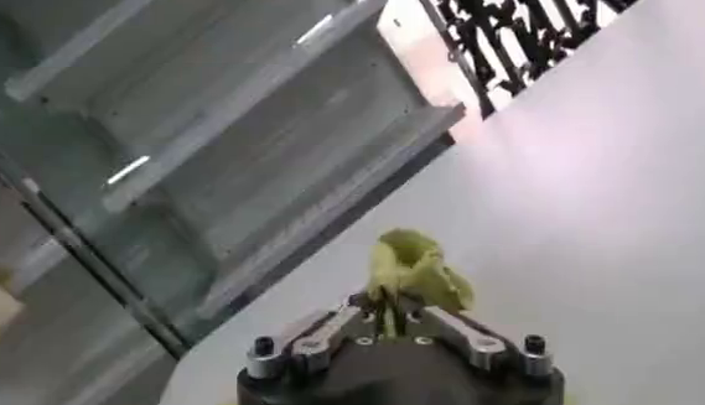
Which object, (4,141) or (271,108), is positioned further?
(271,108)

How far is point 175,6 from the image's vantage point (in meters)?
1.13

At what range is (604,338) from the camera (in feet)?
0.66

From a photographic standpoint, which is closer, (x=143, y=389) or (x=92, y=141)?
(x=92, y=141)

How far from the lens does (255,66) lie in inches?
54.10

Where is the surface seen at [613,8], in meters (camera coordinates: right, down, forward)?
(0.841, -0.626, 1.282)

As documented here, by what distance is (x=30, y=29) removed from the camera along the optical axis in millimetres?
1276

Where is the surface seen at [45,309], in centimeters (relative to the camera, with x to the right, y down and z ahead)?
(-103.6, 35.9, 139.3)

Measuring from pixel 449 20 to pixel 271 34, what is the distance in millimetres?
586

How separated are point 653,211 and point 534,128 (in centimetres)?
24.8

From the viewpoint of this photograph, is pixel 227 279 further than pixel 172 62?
No

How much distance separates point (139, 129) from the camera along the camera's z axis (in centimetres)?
135.7

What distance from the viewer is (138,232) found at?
1.13 m

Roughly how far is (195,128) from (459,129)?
0.90m

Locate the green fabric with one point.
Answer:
(416, 271)

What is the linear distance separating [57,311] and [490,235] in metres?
1.57

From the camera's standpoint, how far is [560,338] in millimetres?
216

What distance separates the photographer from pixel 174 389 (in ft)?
1.75
